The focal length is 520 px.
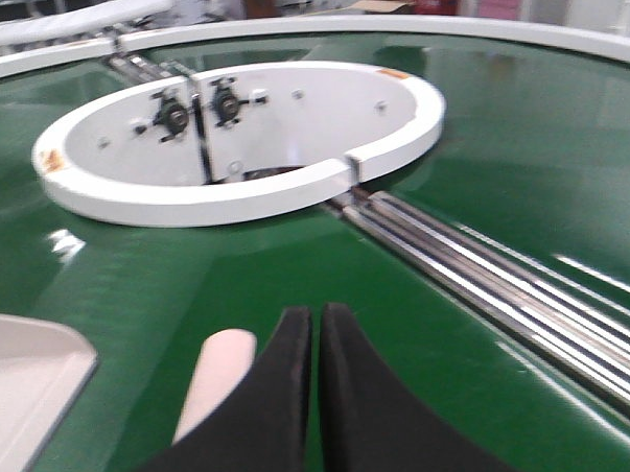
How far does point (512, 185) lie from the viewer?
65.8 cm

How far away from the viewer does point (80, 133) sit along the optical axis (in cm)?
83.7

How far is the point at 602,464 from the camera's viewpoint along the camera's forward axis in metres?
0.333

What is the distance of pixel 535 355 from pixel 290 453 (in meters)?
0.400

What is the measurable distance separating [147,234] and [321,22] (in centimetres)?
114.8

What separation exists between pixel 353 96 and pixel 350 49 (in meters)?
0.361

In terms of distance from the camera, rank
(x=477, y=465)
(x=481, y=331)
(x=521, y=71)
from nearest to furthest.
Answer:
(x=477, y=465) → (x=481, y=331) → (x=521, y=71)

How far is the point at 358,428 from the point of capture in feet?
0.245

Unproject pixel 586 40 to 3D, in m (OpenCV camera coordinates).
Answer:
(0.608, -0.440, 1.152)

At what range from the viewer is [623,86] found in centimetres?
95.5

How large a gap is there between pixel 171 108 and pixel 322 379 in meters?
0.965

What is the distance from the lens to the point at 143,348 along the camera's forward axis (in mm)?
446

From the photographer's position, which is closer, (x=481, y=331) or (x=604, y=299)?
(x=481, y=331)

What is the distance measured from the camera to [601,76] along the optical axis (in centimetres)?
101.0

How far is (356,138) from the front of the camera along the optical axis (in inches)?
41.63

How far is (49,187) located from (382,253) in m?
0.438

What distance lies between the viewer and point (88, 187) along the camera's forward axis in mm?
627

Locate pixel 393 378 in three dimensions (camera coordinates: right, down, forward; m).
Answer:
(0.015, 0.028, 0.102)

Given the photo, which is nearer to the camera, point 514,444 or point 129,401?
point 514,444

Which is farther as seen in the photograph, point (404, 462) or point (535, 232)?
point (535, 232)

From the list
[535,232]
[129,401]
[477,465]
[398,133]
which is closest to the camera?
[477,465]

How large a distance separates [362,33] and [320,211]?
1.030 m

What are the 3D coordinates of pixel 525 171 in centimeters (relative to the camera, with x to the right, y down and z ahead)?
(27.8, -8.5, 68.6)
